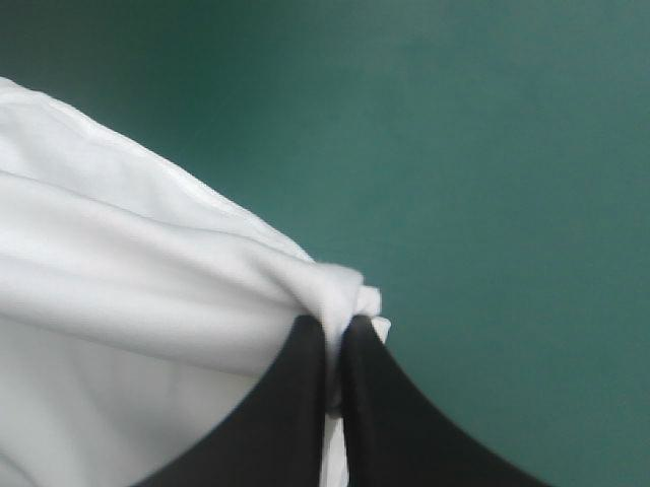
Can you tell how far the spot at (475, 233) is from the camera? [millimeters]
Depth: 253 millimeters.

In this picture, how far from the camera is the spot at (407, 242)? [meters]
Estimated at 0.251 meters.

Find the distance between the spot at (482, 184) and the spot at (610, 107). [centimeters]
My estimate is 8.6 centimeters.

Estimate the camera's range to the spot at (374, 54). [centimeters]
Looks like 28.1 centimeters.

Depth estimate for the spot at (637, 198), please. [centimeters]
The spot at (637, 198) sits about 25.9 centimeters away.

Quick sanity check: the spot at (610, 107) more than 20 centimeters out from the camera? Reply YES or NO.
YES

